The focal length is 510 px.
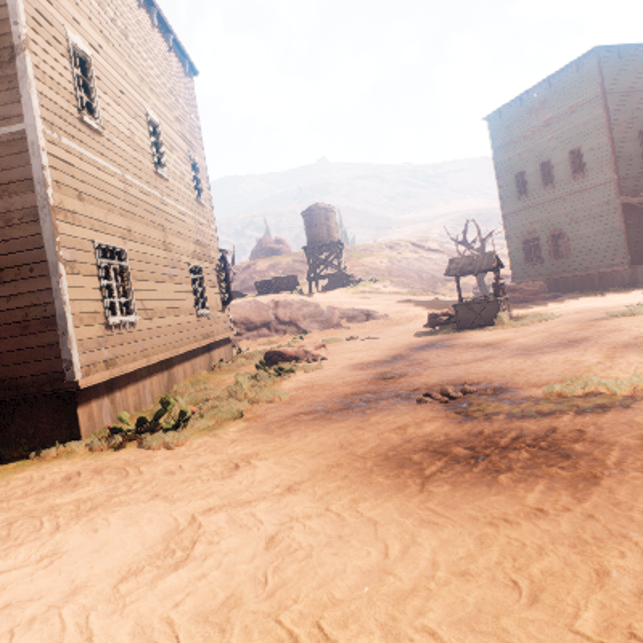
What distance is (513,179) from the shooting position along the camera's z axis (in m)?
31.2

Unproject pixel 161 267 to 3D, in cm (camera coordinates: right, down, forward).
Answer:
(-401, -134, 1234)

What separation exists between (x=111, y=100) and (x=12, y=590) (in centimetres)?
1017

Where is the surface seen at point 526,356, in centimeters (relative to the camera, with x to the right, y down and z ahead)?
(381, 64, 1028)

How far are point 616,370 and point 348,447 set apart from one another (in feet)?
14.3

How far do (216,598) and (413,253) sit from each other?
5758cm

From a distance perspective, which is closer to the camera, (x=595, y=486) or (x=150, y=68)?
(x=595, y=486)

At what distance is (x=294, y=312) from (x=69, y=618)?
74.8 ft

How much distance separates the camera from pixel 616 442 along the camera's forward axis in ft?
16.0

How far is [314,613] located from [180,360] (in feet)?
35.9

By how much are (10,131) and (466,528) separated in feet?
26.7

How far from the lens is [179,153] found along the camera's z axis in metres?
15.6

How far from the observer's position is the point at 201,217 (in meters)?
17.3

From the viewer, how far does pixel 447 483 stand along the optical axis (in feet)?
14.5

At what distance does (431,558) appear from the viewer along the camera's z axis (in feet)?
10.7

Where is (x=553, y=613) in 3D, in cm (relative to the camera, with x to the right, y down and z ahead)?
(109, 139, 263)

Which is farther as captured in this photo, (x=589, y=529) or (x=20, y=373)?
(x=20, y=373)

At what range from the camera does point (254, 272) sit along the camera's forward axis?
53.7 metres

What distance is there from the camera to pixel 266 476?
5.17 m

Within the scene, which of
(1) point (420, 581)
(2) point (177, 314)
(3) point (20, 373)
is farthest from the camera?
(2) point (177, 314)

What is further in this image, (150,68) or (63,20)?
(150,68)

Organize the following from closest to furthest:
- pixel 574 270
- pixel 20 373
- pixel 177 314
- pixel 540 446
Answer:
1. pixel 540 446
2. pixel 20 373
3. pixel 177 314
4. pixel 574 270

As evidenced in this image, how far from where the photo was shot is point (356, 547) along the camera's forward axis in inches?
136
